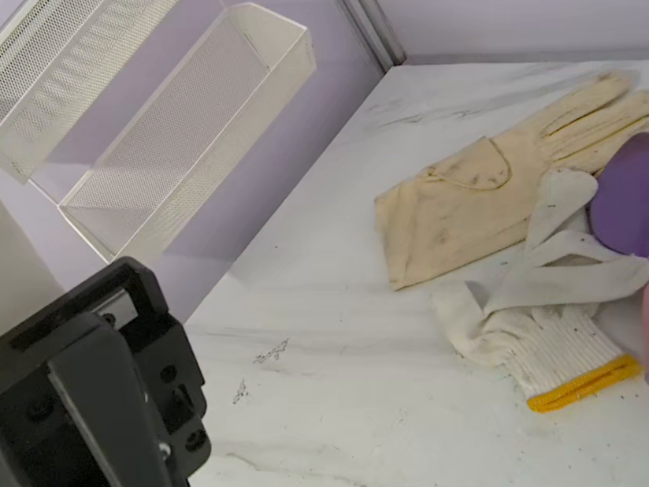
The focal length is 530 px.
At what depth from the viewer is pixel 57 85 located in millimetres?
461

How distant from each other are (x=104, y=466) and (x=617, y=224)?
0.458m

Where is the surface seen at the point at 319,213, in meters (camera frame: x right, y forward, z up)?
(-0.014, 0.711, 0.036)

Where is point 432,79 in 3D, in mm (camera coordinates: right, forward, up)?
(127, 756, 198)

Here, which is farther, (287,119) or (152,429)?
(287,119)

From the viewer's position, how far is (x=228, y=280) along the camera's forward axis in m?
0.728

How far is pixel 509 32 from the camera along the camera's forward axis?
70.7 cm

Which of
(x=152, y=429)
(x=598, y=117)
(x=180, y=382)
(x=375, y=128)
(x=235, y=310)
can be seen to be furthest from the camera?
(x=375, y=128)

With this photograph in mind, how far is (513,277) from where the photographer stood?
48.7 centimetres

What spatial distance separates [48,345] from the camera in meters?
0.127

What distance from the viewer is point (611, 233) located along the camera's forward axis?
48.1 cm

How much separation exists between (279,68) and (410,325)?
285mm

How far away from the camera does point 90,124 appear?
1.999ft

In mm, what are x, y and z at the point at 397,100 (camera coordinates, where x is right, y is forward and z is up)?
(86, 770, 179)

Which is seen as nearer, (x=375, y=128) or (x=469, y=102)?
(x=469, y=102)

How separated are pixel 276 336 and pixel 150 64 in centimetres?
35.1

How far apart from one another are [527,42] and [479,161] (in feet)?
0.603

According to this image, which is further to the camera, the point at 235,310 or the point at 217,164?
the point at 235,310

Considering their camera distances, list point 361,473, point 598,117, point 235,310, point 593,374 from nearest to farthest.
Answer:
point 593,374, point 361,473, point 598,117, point 235,310

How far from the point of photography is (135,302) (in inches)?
6.25

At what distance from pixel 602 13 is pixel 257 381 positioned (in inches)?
19.12

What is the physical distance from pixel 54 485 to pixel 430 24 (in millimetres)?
751

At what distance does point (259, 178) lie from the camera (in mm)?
782
